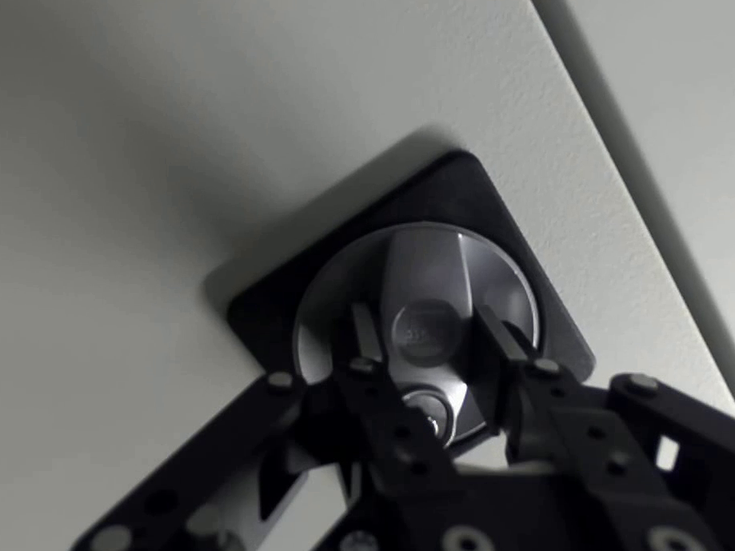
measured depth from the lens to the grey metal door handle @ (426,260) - 15.3 centimeters.
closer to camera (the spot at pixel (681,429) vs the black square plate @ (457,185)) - The spot at pixel (681,429).
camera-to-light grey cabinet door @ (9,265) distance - 14.2 centimeters.
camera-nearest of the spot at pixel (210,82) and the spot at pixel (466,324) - The spot at pixel (210,82).
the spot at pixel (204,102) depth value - 13.6 centimeters.
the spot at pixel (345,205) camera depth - 15.0 centimeters.
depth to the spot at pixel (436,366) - 15.9 centimeters.
